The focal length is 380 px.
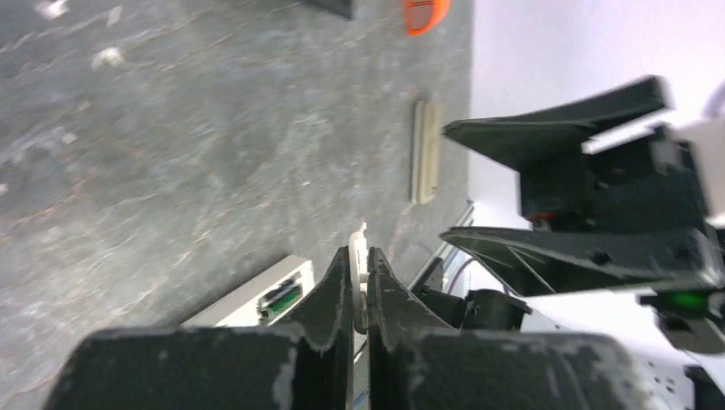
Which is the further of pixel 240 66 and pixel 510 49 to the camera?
pixel 510 49

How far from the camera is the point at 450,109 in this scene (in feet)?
1.917

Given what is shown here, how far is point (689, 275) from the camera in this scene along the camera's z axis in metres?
0.169

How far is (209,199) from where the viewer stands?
9.04 inches

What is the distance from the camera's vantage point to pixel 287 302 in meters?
0.276

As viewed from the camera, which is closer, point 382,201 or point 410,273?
point 382,201

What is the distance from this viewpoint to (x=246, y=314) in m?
0.240

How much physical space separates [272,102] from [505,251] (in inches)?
7.09

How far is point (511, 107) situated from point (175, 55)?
61.2 cm

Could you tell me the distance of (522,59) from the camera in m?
0.639

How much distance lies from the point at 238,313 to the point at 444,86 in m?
0.436

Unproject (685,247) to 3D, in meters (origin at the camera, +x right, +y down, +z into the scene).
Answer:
(0.152, 0.020, 0.174)

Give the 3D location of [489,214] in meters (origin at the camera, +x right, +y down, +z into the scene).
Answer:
(0.265, 0.019, 0.789)

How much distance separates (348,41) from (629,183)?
238 mm

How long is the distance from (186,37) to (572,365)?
0.748 feet

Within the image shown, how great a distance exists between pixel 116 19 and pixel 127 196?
8.2 cm

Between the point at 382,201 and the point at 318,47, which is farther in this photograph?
the point at 382,201

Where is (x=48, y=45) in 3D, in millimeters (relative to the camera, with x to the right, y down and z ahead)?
(-126, -64, 152)

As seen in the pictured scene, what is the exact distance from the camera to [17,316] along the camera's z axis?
15.7cm

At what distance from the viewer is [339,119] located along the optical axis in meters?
0.333

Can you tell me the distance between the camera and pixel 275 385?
0.031m

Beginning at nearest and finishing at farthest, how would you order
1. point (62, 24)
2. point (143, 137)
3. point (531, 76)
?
point (62, 24), point (143, 137), point (531, 76)

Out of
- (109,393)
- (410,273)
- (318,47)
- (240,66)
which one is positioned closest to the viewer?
(109,393)
